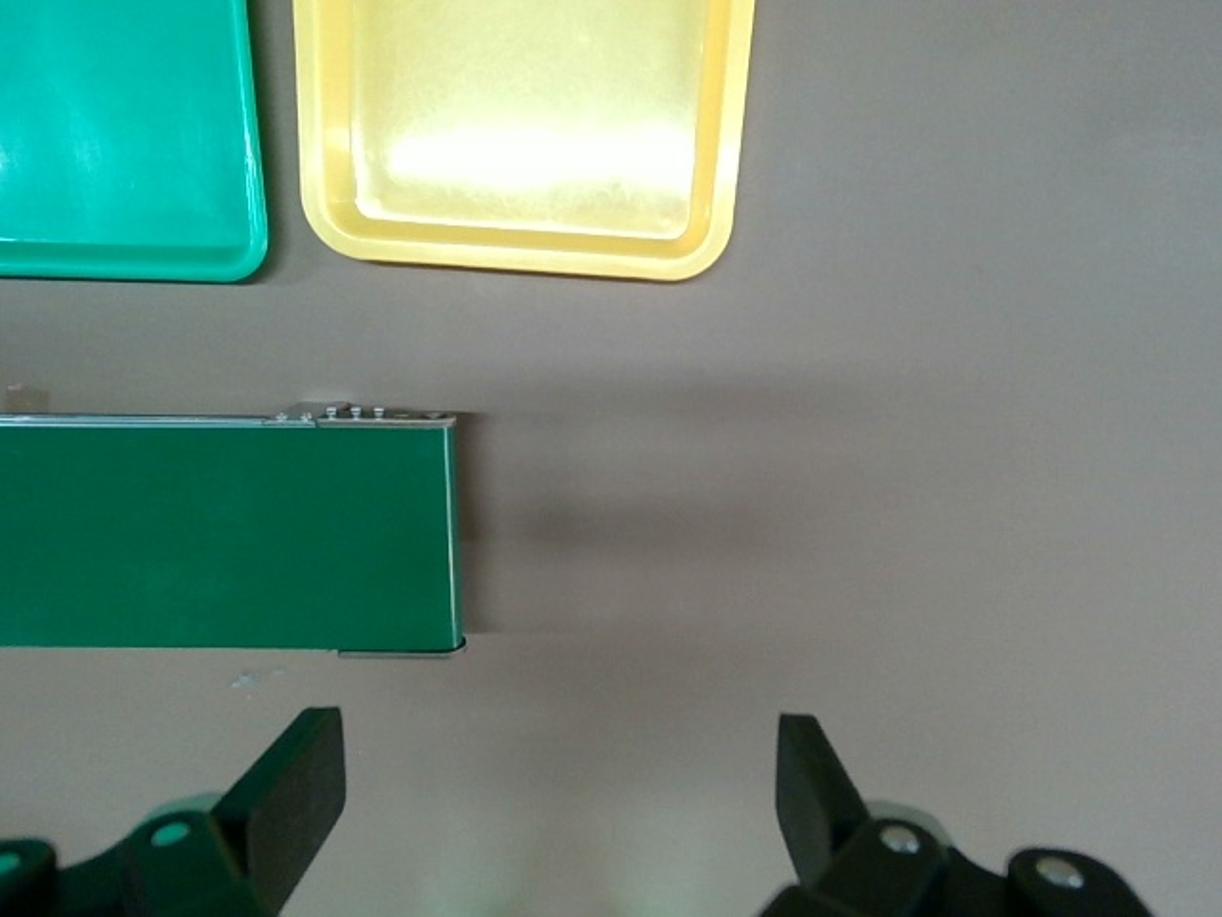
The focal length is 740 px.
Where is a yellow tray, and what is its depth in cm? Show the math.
Pixel: (510, 134)
Edges: (300, 140), (739, 140)
Size in the image = 739 - 300 = 439 px
Actual size ~ 26.4 cm
Distance = focal length * actual size / size in the image = 740 * 26.4 / 439 = 44.5 cm
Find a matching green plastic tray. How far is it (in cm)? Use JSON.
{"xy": [128, 125], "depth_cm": 46.1}
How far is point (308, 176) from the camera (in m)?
0.445
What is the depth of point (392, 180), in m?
0.471
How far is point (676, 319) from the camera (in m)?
0.496
